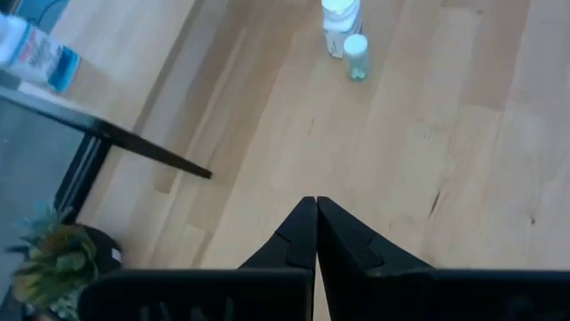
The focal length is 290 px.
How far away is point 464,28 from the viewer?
0.362 m

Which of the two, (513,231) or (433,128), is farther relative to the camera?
(433,128)

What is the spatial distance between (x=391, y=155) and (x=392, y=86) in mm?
92

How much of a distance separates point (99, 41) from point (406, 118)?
368mm

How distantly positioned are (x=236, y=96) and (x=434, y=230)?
0.314 meters

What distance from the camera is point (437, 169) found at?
0.325 meters

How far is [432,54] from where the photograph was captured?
364 millimetres

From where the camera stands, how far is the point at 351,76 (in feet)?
1.272

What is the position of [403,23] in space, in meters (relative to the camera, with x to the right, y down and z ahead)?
(0.158, -0.183, 0.389)

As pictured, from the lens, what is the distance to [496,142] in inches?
12.39

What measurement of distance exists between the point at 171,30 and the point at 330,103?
20.6 cm

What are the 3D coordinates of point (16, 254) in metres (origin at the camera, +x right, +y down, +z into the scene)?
(-0.404, 0.142, 0.437)

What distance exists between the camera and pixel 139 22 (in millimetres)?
320

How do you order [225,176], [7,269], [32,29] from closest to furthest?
[32,29] < [225,176] < [7,269]

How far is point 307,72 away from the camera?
0.411 metres

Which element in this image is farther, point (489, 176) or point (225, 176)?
point (225, 176)

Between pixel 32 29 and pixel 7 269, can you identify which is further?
pixel 7 269

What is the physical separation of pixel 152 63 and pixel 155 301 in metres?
0.309

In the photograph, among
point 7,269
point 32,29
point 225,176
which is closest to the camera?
point 32,29

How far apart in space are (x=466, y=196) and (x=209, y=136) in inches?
13.24

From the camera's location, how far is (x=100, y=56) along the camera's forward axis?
0.323 metres

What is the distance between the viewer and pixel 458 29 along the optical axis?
36.4 cm

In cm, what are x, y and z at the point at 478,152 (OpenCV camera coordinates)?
(21.2, -0.9, 31.7)
